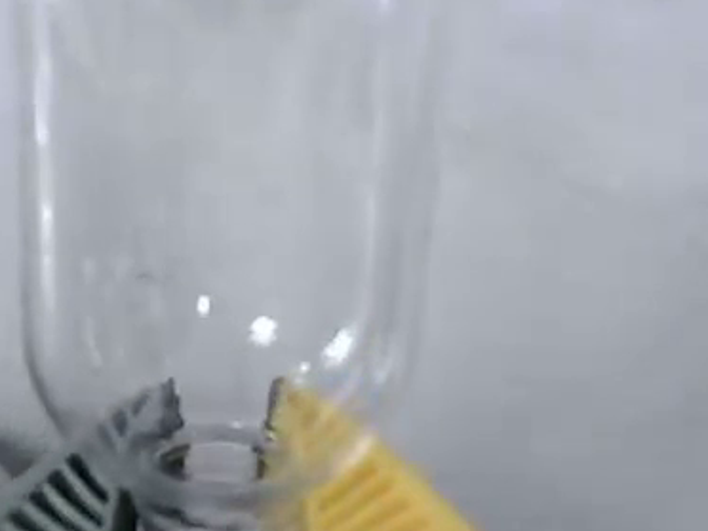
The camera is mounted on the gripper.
> What is the distance between the camera and point (676, 176)? [mm] Reply in plain English.
I'd estimate 203 mm.
> Distance of point (444, 235) from the lens? [mm] Reply in plain English.
I'd estimate 221 mm.
> What's the depth to point (609, 242)? [mm] Reply in plain English.
It's roughly 213 mm from the lens.
> How distant is point (676, 176) from point (307, 37)? [mm] Reply in plain English.
89 mm or so.
